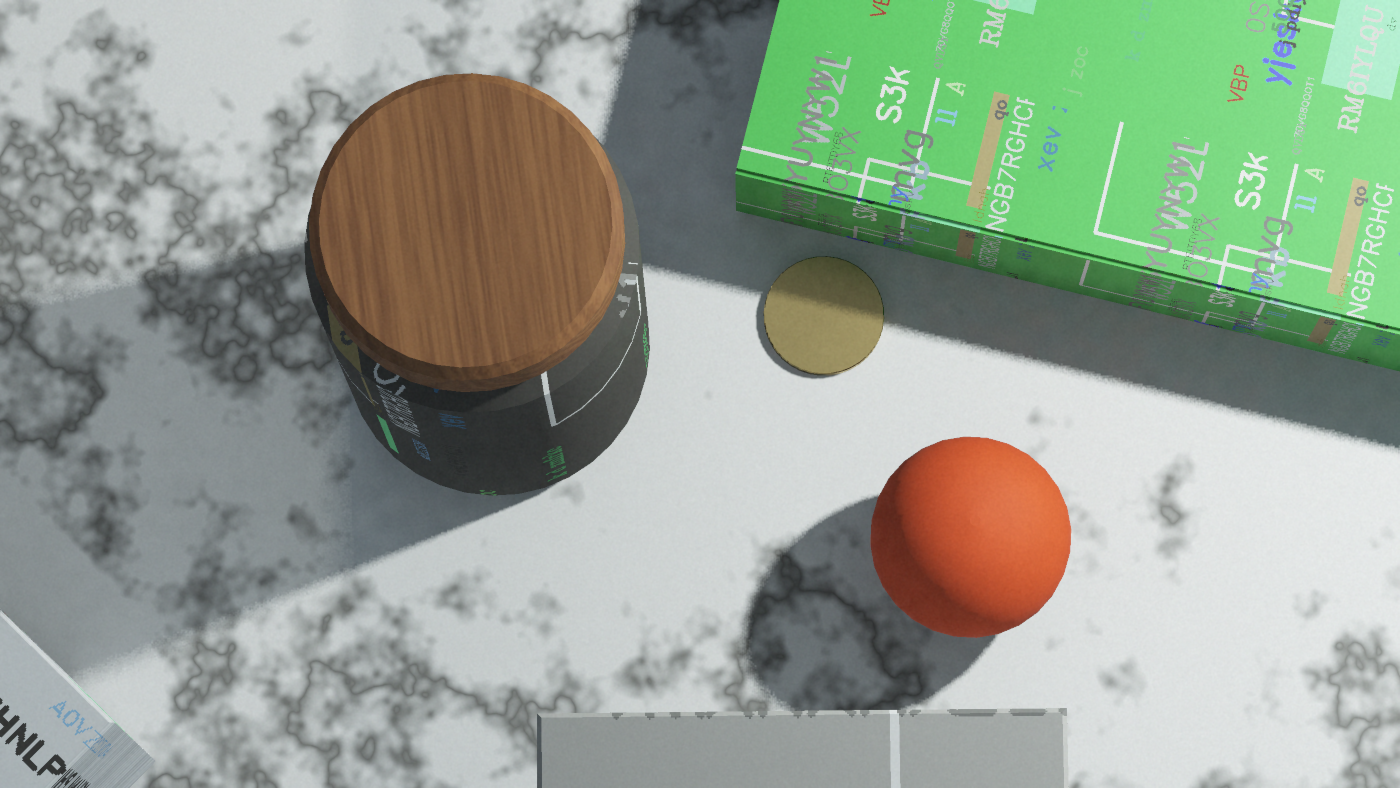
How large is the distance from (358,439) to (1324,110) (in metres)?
0.206

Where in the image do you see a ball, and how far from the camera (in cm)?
[970, 537], 93.4 cm

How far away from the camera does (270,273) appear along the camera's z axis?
0.986 meters

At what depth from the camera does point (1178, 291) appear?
0.960 metres

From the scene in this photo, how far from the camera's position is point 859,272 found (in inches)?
38.70

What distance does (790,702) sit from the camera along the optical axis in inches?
38.12

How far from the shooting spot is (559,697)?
3.179 ft

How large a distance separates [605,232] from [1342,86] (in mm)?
173

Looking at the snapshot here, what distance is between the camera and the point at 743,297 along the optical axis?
3.229ft

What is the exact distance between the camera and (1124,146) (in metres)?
0.955

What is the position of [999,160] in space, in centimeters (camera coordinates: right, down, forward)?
(5.9, -4.6, 95.5)

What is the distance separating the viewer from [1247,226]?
0.952 m

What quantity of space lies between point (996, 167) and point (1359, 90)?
0.074 metres

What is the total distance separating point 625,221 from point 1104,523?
142 mm

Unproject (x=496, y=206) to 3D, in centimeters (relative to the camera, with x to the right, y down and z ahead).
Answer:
(-3.7, -3.4, 86.9)

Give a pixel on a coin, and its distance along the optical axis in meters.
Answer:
(823, 315), 0.981 meters
